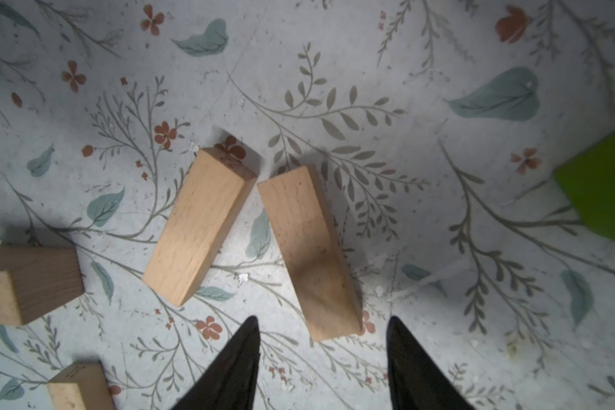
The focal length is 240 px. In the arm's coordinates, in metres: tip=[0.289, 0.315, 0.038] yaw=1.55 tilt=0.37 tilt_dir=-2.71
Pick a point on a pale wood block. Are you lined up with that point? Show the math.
Pale wood block: at (292, 193)
Going straight down, the gripper lands at: (326, 308)
Gap right in the picture ≈ -0.015 m
Gap up in the picture ≈ 0.050 m
Picture right, in the arm's axes = (cos(yaw), sin(yaw)) = (cos(1.55), sin(1.55)) = (0.021, 1.000)
Picture up, in the arm's axes = (-sin(yaw), cos(yaw)) = (-1.000, 0.021)
Move = gap right * picture right + gap up * picture up = -0.015 * (0.021, 1.000) + 0.050 * (-1.000, 0.021) = (-0.050, -0.014) m
Goal = tip + move = (0.289, 0.315) + (-0.050, -0.014) = (0.239, 0.301) m
Length of the move = sqrt((-0.050)^2 + (-0.014)^2) = 0.052 m
Lined up (within 0.02 m)? 0.052 >= 0.02, so no
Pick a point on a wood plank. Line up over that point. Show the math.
Wood plank: at (45, 266)
Going straight down, the gripper lands at: (326, 308)
Gap right in the picture ≈ -0.157 m
Gap up in the picture ≈ 0.010 m
Picture right, in the arm's axes = (cos(yaw), sin(yaw)) = (cos(1.55), sin(1.55)) = (0.021, 1.000)
Picture up, in the arm's axes = (-sin(yaw), cos(yaw)) = (-1.000, 0.021)
Move = gap right * picture right + gap up * picture up = -0.157 * (0.021, 1.000) + 0.010 * (-1.000, 0.021) = (-0.013, -0.157) m
Goal = tip + move = (0.289, 0.315) + (-0.013, -0.157) = (0.276, 0.158) m
Length of the move = sqrt((-0.013)^2 + (-0.157)^2) = 0.158 m
Lined up before moving (within 0.02 m)? 0.158 >= 0.02, so no
